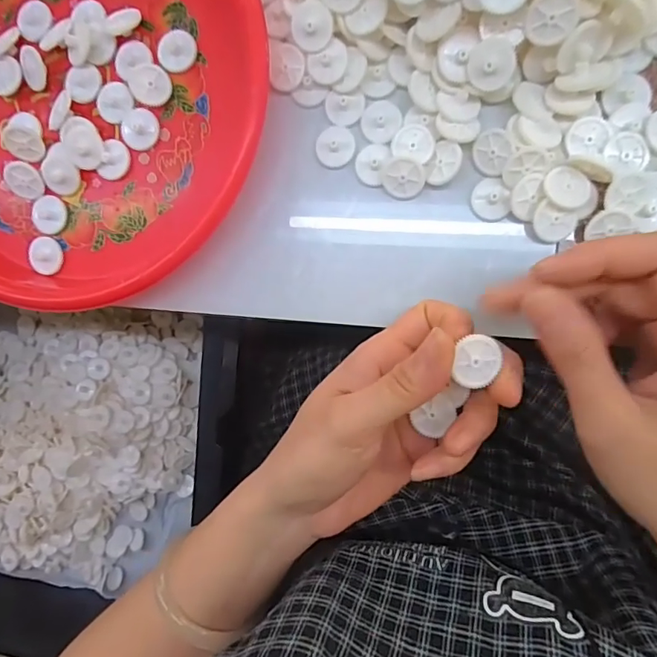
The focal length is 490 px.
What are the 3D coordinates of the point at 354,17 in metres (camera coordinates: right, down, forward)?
(0.013, -0.153, 0.240)

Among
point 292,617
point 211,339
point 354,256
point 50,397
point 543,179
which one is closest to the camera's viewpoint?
point 292,617

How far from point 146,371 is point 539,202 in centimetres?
37.6

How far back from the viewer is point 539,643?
19.4cm

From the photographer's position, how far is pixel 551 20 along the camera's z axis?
0.211 metres

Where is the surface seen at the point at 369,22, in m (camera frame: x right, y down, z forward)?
(0.020, -0.150, 0.239)

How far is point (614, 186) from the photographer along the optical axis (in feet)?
0.742

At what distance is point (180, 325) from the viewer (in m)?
0.488

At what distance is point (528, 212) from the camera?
239mm

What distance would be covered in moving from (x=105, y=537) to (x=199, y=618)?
32.6cm

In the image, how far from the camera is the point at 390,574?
0.237 m

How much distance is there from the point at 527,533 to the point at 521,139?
0.218m

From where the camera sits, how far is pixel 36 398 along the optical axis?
488 millimetres

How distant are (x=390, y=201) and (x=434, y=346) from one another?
0.099 metres

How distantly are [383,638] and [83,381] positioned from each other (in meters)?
0.365

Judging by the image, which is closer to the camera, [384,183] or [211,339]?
[384,183]

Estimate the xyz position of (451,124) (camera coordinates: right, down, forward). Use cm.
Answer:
(6.1, -10.1, 24.0)

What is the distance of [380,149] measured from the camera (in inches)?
9.99

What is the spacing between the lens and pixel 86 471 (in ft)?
1.589

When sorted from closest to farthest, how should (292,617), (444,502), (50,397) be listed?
(292,617) → (444,502) → (50,397)

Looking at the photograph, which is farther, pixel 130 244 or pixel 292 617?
pixel 130 244

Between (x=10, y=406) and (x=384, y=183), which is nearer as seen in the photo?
(x=384, y=183)

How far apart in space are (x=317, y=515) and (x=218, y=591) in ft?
0.237
